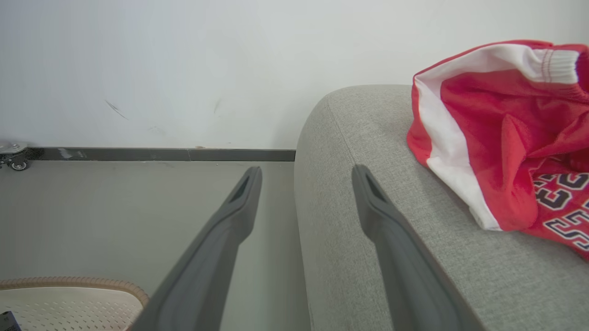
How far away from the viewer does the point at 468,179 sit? 0.178 meters
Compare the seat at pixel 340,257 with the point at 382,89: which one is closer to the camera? The seat at pixel 340,257
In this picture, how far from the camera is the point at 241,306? 0.462 meters
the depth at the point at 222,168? 0.745 meters
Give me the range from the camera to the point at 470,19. 0.512 meters
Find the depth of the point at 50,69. 0.533 meters
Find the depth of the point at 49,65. 0.527 meters
